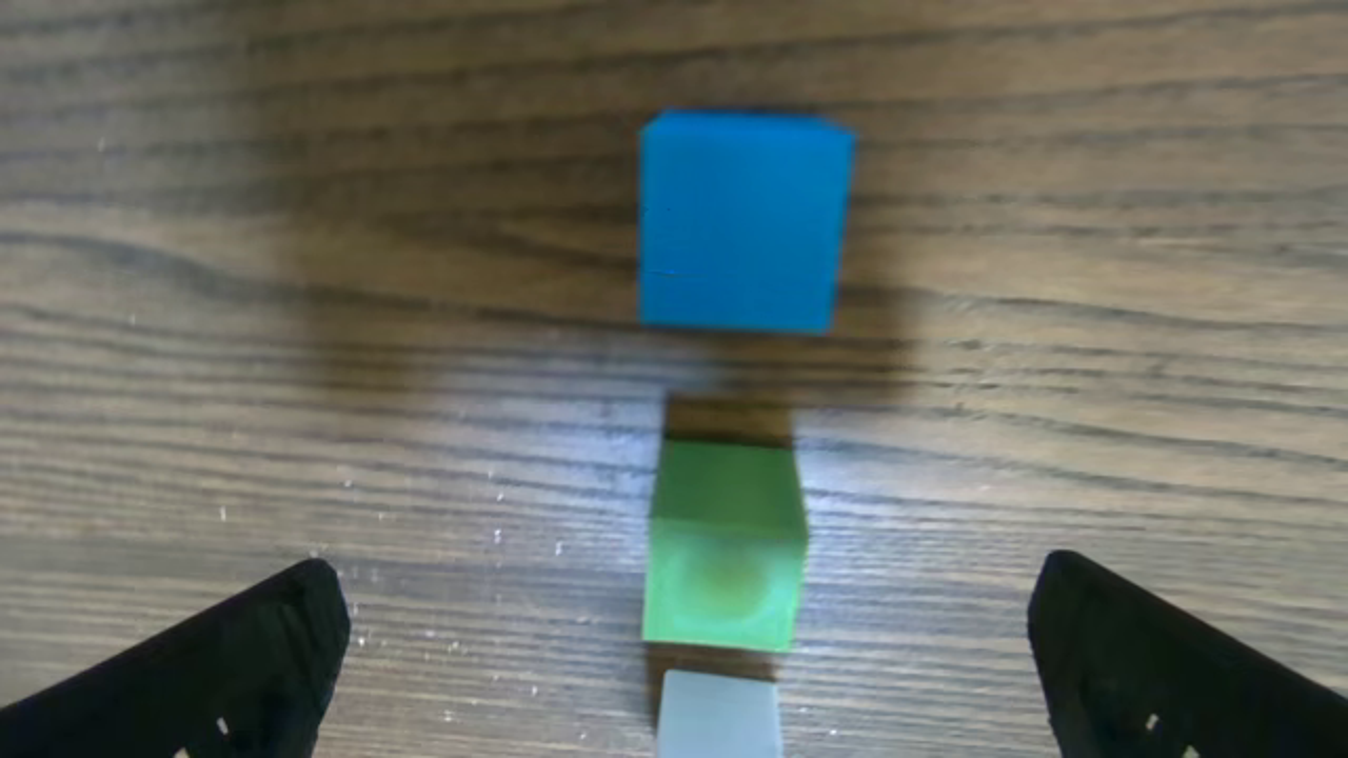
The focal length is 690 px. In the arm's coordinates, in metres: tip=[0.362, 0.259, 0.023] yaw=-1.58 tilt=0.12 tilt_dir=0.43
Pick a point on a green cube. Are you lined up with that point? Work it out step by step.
Green cube: at (725, 550)
Going straight down, the gripper lands at: (678, 545)
Gap right in the picture ≈ 0.008 m
Gap up in the picture ≈ -0.001 m
Picture right, in the arm's axes = (cos(yaw), sin(yaw)) = (cos(-1.58), sin(-1.58)) = (-0.009, -1.000)
Picture up, in the arm's axes = (-sin(yaw), cos(yaw)) = (1.000, -0.009)
Move = gap right × picture right + gap up × picture up = 0.008 × (-0.009, -1.000) + (-0.001) × (1.000, -0.009) = (-0.001, -0.008) m
New position = tip + move = (0.362, 0.259) + (-0.001, -0.008) = (0.361, 0.251) m
Distance to move = √((-0.001)² + (-0.008)²) = 0.008 m
Lined up (within 0.02 m)? 0.008 < 0.02, so yes
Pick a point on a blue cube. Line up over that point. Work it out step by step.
Blue cube: at (746, 222)
Going straight down, the gripper lands at: (678, 545)
Gap right in the picture ≈ 0.008 m
Gap up in the picture ≈ 0.051 m
Picture right, in the arm's axes = (cos(yaw), sin(yaw)) = (cos(-1.58), sin(-1.58)) = (-0.009, -1.000)
Picture up, in the arm's axes = (-sin(yaw), cos(yaw)) = (1.000, -0.009)
Move = gap right × picture right + gap up × picture up = 0.008 × (-0.009, -1.000) + 0.051 × (1.000, -0.009) = (0.051, -0.008) m
New position = tip + move = (0.362, 0.259) + (0.051, -0.008) = (0.413, 0.251) m
Distance to move = √(0.051² + (-0.008)²) = 0.052 m
Already lined up (within 0.02 m)? 0.052 ≥ 0.02, so no
